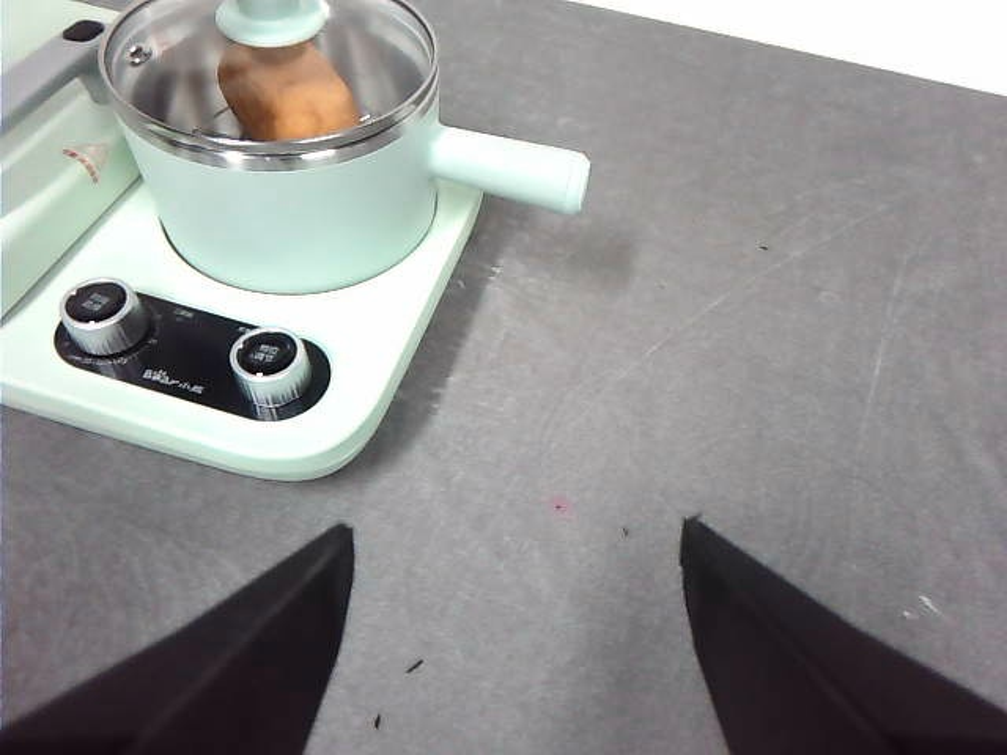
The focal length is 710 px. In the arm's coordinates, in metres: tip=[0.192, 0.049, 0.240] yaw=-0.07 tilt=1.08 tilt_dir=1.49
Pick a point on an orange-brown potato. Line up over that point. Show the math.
Orange-brown potato: pixel (287, 92)
Going straight down, the gripper lands: below the image
Error right in the image ≈ -0.110 m
Error up in the image ≈ 0.269 m
Image right, in the arm's axes = (cos(yaw), sin(yaw)) = (cos(-0.07), sin(-0.07)) = (0.998, -0.070)
Image up, in the arm's axes = (-sin(yaw), cos(yaw)) = (0.070, 0.998)
Move = error right · image right + error up · image up = -0.110 · (0.998, -0.070) + 0.269 · (0.070, 0.998) = (-0.091, 0.276) m
Goal = tip + move = (0.192, 0.049) + (-0.091, 0.276) = (0.101, 0.325) m
Length of the move = √((-0.091)² + 0.276²) = 0.291 m
Lined up already (within 0.02 m)? 0.291 ≥ 0.02, so no
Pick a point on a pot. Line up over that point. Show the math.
Pot: pixel (301, 205)
Going straight down, the gripper lands: below the image
Error right in the image ≈ -0.097 m
Error up in the image ≈ 0.215 m
Image right, in the arm's axes = (cos(yaw), sin(yaw)) = (cos(-0.07), sin(-0.07)) = (0.998, -0.070)
Image up, in the arm's axes = (-sin(yaw), cos(yaw)) = (0.070, 0.998)
Move = error right · image right + error up · image up = -0.097 · (0.998, -0.070) + 0.215 · (0.070, 0.998) = (-0.082, 0.221) m
Goal = tip + move = (0.192, 0.049) + (-0.082, 0.221) = (0.110, 0.270) m
Length of the move = √((-0.082)² + 0.221²) = 0.236 m
Lined up already (within 0.02 m)? 0.236 ≥ 0.02, so no
